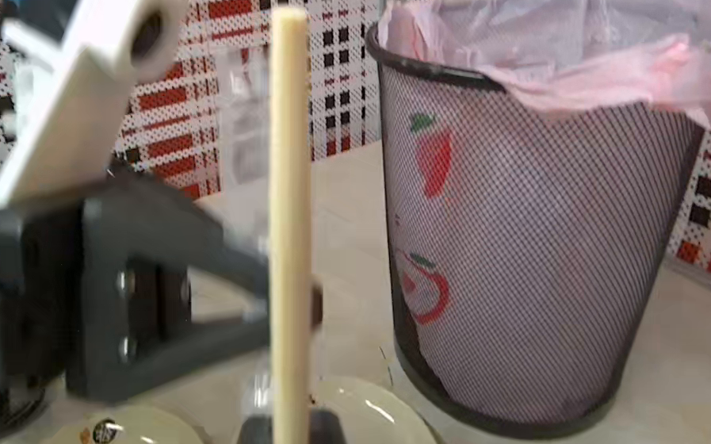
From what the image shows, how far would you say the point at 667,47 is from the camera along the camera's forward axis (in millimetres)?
189

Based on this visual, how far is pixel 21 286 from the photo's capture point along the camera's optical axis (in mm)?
152

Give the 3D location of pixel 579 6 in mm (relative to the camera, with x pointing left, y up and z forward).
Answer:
(-183, 169, 456)

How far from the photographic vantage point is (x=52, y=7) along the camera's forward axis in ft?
0.522

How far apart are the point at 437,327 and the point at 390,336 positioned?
111 millimetres

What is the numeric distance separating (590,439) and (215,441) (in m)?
0.287

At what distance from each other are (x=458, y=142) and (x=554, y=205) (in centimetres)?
6.7

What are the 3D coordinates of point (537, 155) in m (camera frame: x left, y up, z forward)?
(-0.105, 0.039, 0.330)

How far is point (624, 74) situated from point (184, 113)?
0.652 metres

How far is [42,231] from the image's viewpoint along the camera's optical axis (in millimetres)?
154

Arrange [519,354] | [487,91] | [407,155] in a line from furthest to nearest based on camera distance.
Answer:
1. [519,354]
2. [407,155]
3. [487,91]

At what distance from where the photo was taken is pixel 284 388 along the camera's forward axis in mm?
84

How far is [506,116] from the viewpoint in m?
0.319

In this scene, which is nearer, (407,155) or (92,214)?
(92,214)

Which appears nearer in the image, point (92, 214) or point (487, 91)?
point (92, 214)

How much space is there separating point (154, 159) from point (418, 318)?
47.6 centimetres

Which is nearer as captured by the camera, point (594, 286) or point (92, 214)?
point (92, 214)

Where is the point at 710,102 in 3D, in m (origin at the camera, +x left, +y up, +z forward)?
(-0.124, 0.041, 0.204)

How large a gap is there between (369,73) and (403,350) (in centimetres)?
56.1

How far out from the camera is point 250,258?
0.181 meters

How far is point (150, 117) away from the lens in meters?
0.711

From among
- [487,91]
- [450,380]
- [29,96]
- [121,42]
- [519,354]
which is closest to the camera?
[121,42]

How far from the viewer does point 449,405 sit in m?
0.453
